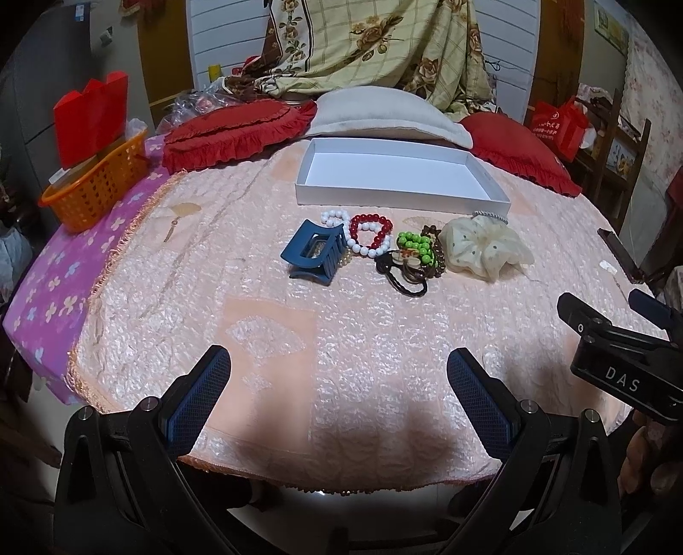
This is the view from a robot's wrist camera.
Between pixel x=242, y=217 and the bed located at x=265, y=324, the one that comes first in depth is the bed located at x=265, y=324.
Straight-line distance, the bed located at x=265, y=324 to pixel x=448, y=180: 40 cm.
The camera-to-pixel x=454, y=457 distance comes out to 15 cm.
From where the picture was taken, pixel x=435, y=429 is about 17 cm away.
